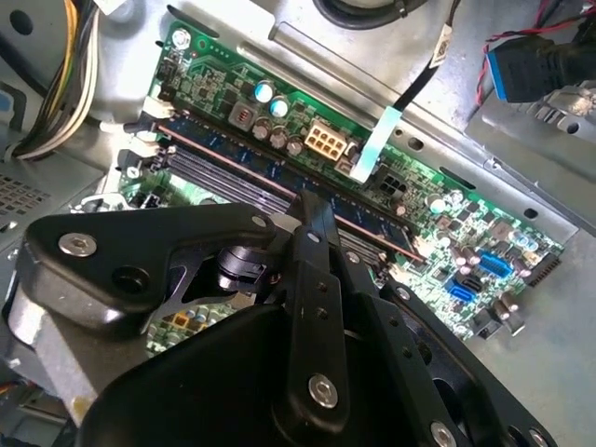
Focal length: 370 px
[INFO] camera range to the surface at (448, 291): 22.9 cm
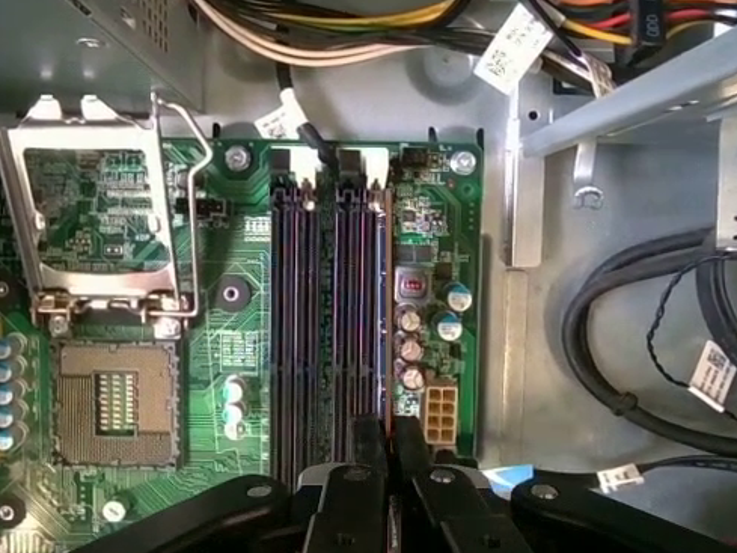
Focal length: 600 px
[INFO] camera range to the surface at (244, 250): 19.0 cm
